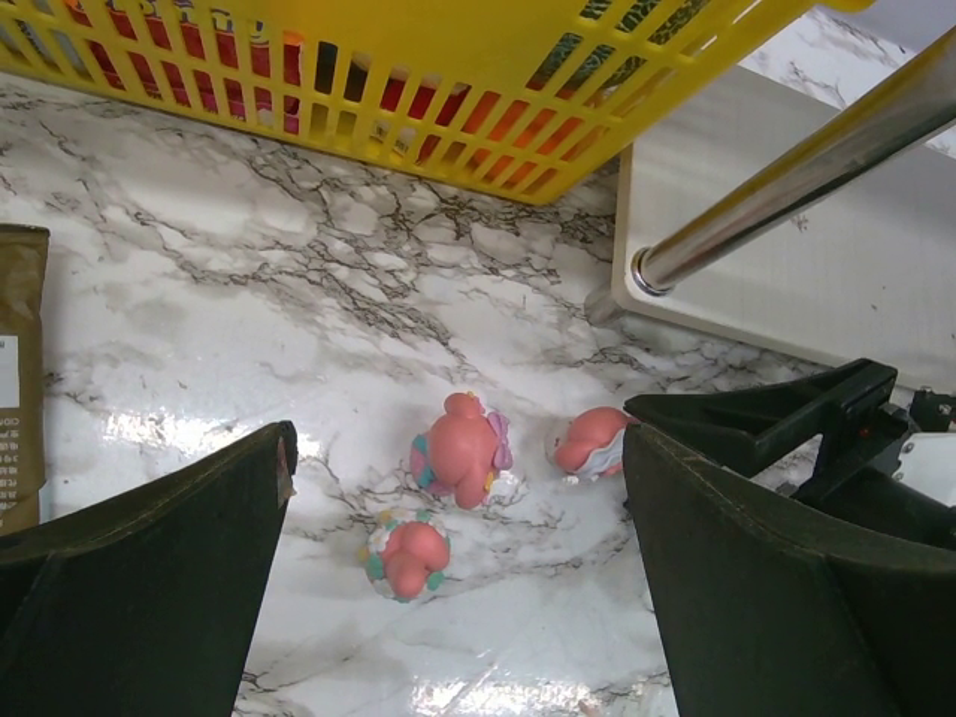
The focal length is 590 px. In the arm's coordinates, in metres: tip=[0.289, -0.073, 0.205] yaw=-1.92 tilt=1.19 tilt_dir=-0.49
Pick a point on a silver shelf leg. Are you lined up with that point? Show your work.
Silver shelf leg: pixel (911, 105)
Going straight down, the gripper lands at: (358, 492)
Gap right in the picture ≈ 0.138 m
Gap up in the picture ≈ 0.108 m
Picture right, in the arm's axes = (cos(yaw), sin(yaw)) = (cos(-1.92), sin(-1.92)) = (-0.342, -0.940)
Picture up, in the arm's axes = (-sin(yaw), cos(yaw)) = (0.940, -0.342)
Move = gap right · picture right + gap up · picture up = 0.138 · (-0.342, -0.940) + 0.108 · (0.940, -0.342) = (0.054, -0.167) m
Goal = tip + move = (0.289, -0.073) + (0.054, -0.167) = (0.343, -0.240) m
Length of the move = √(0.054² + (-0.167)²) = 0.176 m
Lined up (within 0.02 m)? 0.176 ≥ 0.02, so no
